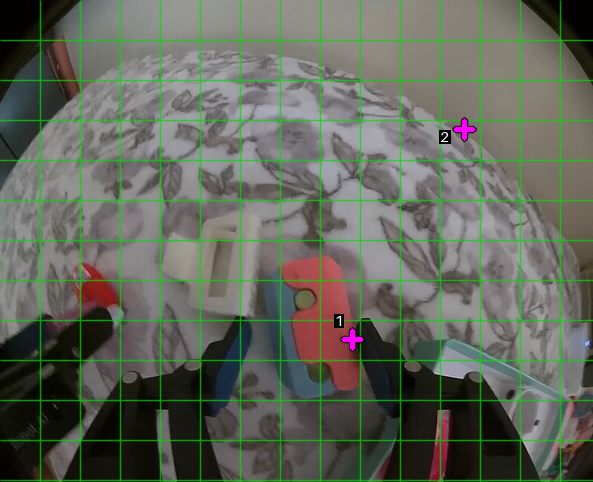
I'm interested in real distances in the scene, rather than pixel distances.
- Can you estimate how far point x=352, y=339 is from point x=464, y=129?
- 0.35 m.
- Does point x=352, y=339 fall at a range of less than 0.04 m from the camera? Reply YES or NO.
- NO.
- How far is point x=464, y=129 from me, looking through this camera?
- 0.24 m.
